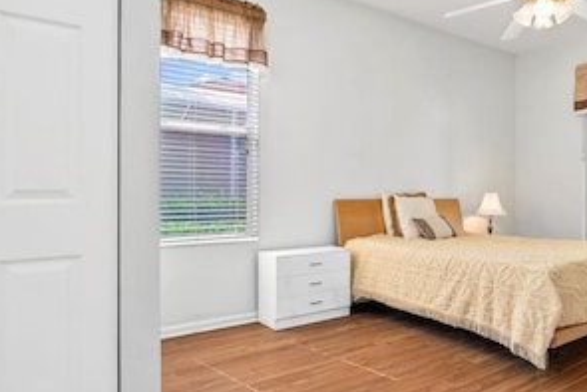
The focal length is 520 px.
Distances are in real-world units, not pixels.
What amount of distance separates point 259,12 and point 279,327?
2.42 m

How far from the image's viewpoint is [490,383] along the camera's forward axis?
8.73 ft

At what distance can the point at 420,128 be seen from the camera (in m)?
5.24

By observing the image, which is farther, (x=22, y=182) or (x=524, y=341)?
(x=524, y=341)

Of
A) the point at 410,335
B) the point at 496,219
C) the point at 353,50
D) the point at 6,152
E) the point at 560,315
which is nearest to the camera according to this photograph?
the point at 6,152

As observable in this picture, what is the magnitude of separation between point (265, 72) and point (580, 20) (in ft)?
10.5

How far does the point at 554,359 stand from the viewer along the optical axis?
2948 mm

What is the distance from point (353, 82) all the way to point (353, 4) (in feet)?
2.39

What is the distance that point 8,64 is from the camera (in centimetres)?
175

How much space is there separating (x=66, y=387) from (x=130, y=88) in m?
1.02

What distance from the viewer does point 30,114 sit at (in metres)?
1.78

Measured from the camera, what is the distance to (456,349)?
3269 millimetres

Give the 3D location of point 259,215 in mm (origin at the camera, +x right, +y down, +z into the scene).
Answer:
(-238, 152, 4265)

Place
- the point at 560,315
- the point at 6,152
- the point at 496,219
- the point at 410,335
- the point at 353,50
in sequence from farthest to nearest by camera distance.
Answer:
the point at 496,219, the point at 353,50, the point at 410,335, the point at 560,315, the point at 6,152

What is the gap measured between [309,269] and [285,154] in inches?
38.7

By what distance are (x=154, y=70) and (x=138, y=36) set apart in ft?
0.41

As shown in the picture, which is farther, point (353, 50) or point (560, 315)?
point (353, 50)

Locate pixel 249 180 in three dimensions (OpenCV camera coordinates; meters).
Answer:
(-0.32, -0.13, 4.24)

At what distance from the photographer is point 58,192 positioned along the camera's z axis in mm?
1832

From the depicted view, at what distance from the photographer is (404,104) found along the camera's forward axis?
16.8ft

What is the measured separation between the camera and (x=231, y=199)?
4.18 meters

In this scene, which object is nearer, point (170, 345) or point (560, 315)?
point (560, 315)

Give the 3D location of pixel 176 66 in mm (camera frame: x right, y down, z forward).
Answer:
(-822, -953, 3942)
